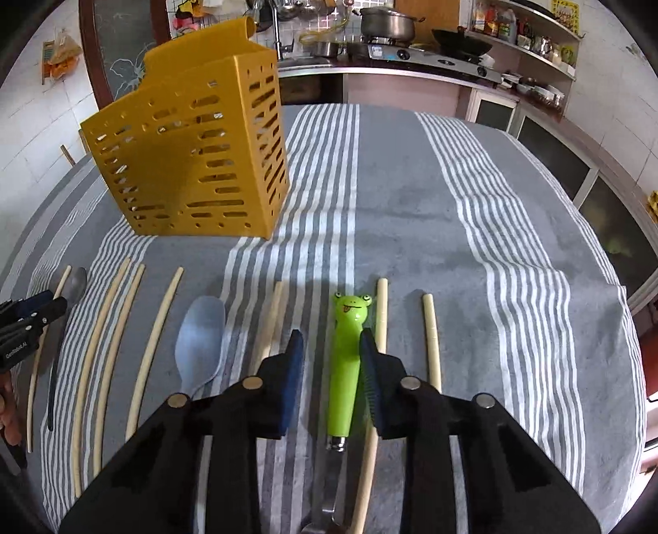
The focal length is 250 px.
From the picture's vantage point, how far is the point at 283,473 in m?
0.094

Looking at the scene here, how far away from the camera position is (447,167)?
0.787 feet

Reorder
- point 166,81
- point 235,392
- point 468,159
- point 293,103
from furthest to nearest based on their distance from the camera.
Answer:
point 293,103
point 468,159
point 166,81
point 235,392

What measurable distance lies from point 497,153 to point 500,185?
101 mm

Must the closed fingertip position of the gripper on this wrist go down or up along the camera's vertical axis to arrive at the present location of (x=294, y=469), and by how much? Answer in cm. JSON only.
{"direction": "down", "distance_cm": 6.2}

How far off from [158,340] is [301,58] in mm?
1350

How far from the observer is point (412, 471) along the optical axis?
0.040 m

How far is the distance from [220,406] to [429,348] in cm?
11.0

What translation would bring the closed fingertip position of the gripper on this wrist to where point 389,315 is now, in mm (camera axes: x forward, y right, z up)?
(15, 34, 10)

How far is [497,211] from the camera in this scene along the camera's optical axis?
0.197 m

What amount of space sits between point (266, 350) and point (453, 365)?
10.6cm

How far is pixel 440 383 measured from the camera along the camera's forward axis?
11.5cm

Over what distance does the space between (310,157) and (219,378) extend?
0.741ft

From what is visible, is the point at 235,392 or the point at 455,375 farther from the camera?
the point at 455,375

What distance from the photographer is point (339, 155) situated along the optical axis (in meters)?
0.251

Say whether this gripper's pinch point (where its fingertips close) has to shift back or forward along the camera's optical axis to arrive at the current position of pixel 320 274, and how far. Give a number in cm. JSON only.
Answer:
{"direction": "forward", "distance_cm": 3.3}

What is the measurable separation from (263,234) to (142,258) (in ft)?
0.382

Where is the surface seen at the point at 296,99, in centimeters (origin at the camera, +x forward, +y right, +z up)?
(83.1, -13.0, 67.8)

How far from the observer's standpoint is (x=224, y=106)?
10.8 centimetres

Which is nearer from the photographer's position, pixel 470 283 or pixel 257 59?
pixel 257 59

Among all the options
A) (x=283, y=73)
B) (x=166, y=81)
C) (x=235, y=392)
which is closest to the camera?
(x=235, y=392)

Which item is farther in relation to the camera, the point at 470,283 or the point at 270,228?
the point at 270,228

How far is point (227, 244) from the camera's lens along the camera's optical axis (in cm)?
18.2

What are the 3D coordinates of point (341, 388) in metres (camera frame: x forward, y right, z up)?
(0.115, 0.006, -0.058)

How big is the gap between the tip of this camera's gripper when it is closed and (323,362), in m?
0.014

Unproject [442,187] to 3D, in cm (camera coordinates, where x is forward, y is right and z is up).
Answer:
(21.8, 10.9, 8.0)

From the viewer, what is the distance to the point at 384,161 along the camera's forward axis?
0.244 meters
